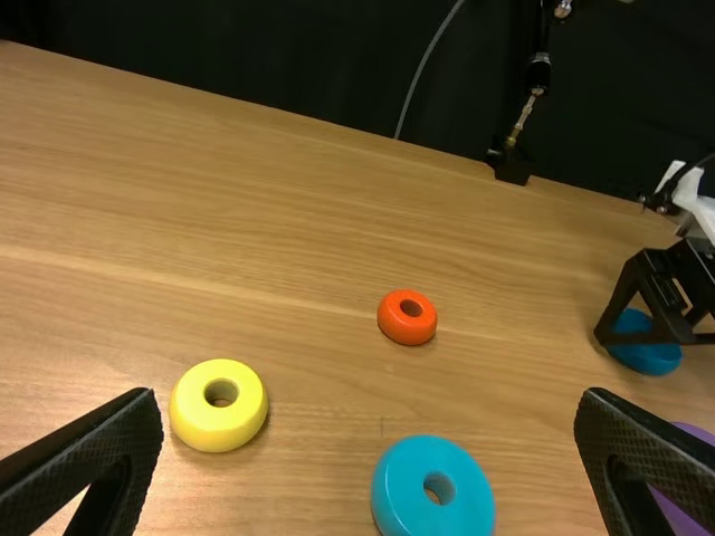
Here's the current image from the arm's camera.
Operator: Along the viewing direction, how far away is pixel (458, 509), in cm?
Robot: About 20.6 cm.
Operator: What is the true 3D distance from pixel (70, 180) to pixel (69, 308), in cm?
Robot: About 14.6 cm.
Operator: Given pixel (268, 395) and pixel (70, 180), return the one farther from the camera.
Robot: Pixel (70, 180).
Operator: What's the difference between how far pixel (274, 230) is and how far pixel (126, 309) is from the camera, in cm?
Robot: About 10.3 cm.
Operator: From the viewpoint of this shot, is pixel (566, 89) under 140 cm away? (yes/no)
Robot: Yes.
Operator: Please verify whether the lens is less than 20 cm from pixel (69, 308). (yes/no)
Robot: No.
